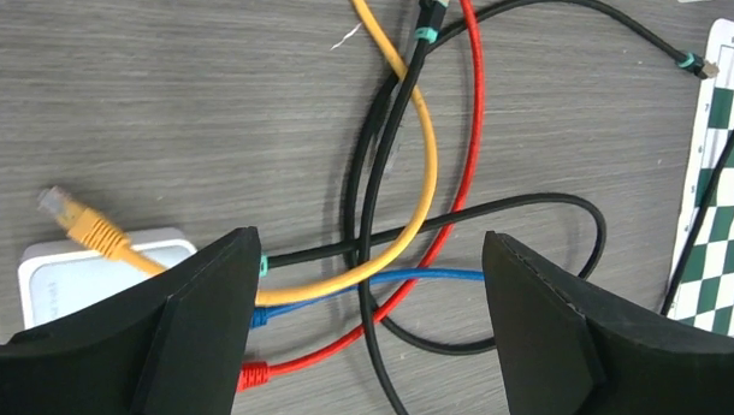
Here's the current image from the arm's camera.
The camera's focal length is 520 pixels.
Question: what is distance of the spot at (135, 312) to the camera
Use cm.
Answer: Around 8.8 cm.

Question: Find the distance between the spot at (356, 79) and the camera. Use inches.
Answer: It's roughly 11.2 in from the lens.

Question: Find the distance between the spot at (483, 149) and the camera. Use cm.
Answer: It's 33.9 cm away.

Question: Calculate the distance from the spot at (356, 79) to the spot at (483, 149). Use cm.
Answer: I'd say 10.3 cm.

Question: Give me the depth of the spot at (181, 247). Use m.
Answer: I'd estimate 0.241 m.

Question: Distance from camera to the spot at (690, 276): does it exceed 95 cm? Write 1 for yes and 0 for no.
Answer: 0

